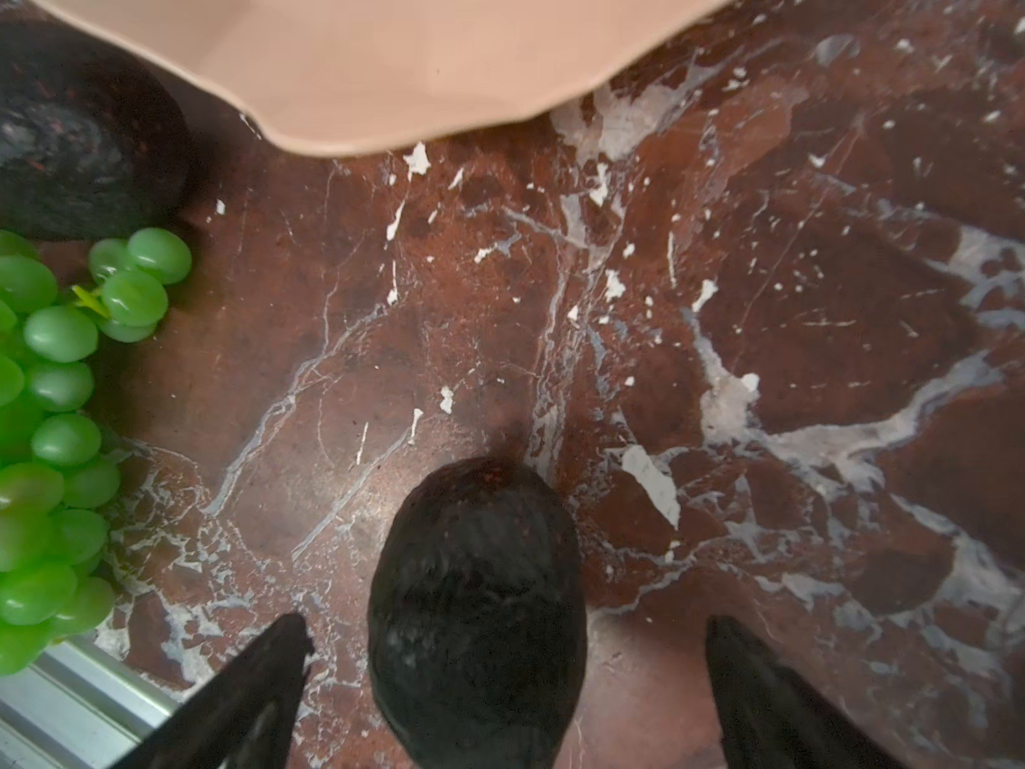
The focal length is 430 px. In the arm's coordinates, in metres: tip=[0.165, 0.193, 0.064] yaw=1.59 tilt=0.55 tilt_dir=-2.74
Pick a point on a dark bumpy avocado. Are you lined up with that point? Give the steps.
Dark bumpy avocado: at (57, 129)
Spot straight below the gripper: (496, 633)
Error right in the image: about -0.131 m
Error up in the image: about 0.123 m
Image right, in the arm's axes = (cos(yaw), sin(yaw)) = (cos(1.59), sin(1.59)) = (-0.019, 1.000)
Image up, in the arm's axes = (-sin(yaw), cos(yaw)) = (-1.000, -0.019)
Move = error right * image right + error up * image up = -0.131 * (-0.019, 1.000) + 0.123 * (-1.000, -0.019) = (-0.121, -0.133) m
New position = tip + move = (0.165, 0.193) + (-0.121, -0.133) = (0.044, 0.060) m
Length of the move = sqrt((-0.121)^2 + (-0.133)^2) = 0.180 m
Lined up (within 0.02 m)? 0.180 >= 0.02, so no
